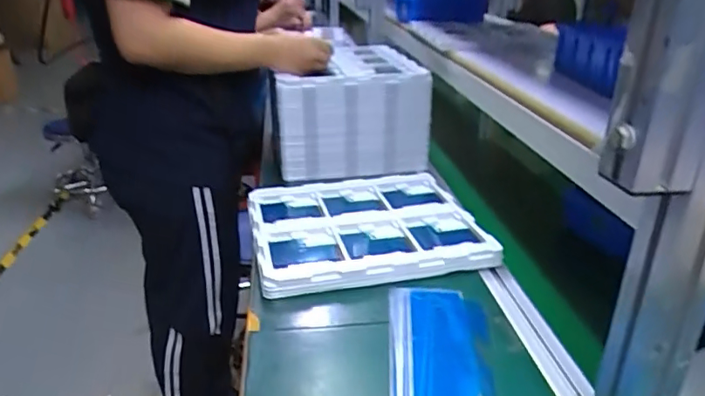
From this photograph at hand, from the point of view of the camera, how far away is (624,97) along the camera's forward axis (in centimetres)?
31.3

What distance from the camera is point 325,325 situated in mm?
606

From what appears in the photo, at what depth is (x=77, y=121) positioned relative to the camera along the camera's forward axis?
98.2 centimetres

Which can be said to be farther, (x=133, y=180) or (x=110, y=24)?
(x=133, y=180)

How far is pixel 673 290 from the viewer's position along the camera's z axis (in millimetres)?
355

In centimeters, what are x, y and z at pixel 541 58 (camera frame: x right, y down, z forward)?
(39.4, -29.2, 109.6)

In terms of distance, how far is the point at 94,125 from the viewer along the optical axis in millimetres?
936

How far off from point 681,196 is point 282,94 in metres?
0.746

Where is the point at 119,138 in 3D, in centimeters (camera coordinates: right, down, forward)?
(-41.0, -10.5, 92.5)

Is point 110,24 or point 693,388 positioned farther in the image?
point 110,24

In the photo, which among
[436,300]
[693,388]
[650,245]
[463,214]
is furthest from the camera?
[463,214]

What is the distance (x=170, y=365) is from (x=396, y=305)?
2.411 feet

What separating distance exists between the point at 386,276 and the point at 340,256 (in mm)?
67

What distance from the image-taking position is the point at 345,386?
0.504 m

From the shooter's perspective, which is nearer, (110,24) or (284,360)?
(284,360)

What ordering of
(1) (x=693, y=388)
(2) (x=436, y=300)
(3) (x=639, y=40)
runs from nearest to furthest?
(3) (x=639, y=40) → (1) (x=693, y=388) → (2) (x=436, y=300)

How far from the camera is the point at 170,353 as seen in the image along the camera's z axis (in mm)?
1131

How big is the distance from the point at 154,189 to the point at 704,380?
88.2cm

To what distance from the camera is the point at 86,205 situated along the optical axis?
2.502 meters

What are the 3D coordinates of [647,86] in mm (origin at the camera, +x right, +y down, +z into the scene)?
(166, -63, 296)

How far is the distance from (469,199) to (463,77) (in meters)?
0.289

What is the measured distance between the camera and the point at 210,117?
3.143 ft

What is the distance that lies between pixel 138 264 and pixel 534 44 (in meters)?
2.024
